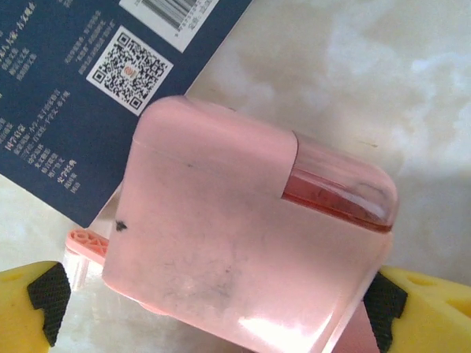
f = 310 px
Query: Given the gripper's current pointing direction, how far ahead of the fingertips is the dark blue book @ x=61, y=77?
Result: Roughly 5.4 cm.
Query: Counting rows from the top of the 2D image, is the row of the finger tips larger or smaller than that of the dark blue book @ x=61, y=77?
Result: Larger.
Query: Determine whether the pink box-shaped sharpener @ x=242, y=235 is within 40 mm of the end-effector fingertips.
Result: Yep.
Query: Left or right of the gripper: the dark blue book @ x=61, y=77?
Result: Left.
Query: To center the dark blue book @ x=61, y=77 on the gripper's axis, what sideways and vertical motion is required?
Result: Left by 6.1 cm / up by 5.0 cm.
